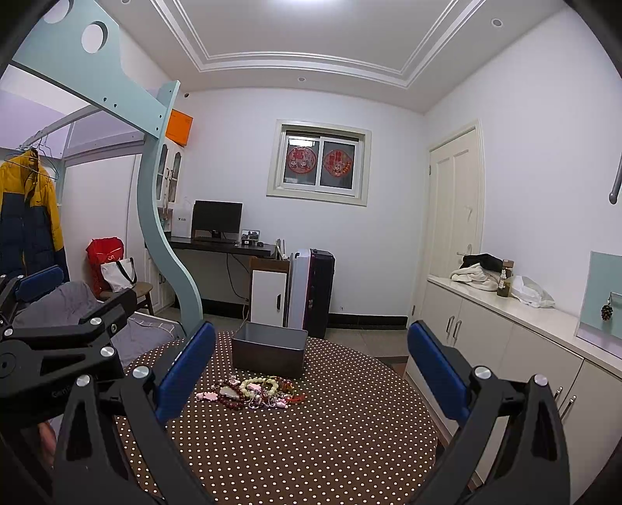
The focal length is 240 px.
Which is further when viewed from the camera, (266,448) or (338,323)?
(338,323)

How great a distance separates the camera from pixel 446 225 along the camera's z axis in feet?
6.368

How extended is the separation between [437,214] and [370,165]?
855mm

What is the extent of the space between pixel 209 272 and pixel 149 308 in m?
0.862

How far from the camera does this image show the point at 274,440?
25.7cm

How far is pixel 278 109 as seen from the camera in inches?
88.23

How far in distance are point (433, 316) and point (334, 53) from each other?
2318 millimetres

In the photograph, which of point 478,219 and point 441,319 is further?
point 478,219

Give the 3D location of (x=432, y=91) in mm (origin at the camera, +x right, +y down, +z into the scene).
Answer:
(1237, -1666, 1806)

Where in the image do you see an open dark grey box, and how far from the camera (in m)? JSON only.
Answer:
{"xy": [269, 352], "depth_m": 0.417}

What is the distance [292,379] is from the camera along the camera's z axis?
0.422 meters

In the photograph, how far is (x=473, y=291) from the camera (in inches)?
42.01

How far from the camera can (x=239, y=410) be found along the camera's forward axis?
1.018ft

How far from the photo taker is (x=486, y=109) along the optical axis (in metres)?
1.233

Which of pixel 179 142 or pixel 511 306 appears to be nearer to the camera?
pixel 511 306

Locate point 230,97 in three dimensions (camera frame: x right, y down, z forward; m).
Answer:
(-0.898, -1.763, 2.178)

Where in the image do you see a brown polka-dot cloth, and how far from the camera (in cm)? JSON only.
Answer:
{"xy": [296, 439], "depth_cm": 26.2}

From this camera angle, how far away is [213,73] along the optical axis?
1.830m

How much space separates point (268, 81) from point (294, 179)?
1163 mm
